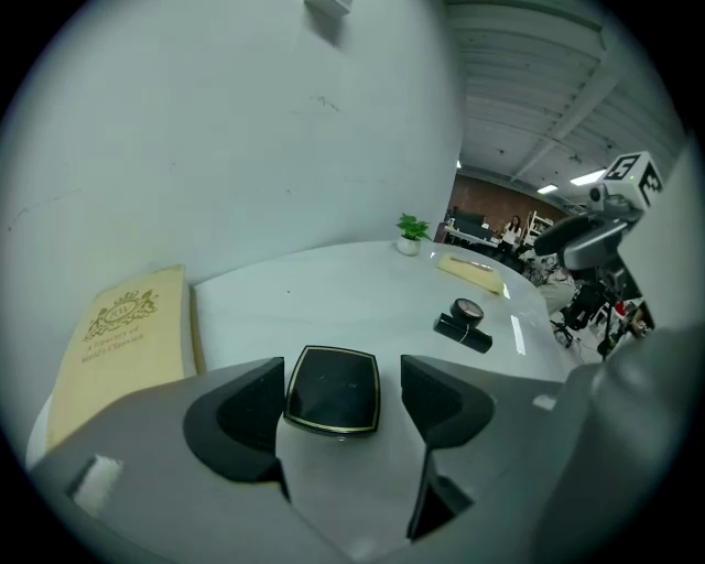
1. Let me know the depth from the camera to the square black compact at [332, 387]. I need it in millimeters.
108
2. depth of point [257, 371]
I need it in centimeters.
6.5
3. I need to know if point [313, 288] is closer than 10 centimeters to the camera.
no
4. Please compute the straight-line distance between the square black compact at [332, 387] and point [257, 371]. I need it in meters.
0.063
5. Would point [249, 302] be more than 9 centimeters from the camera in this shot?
yes
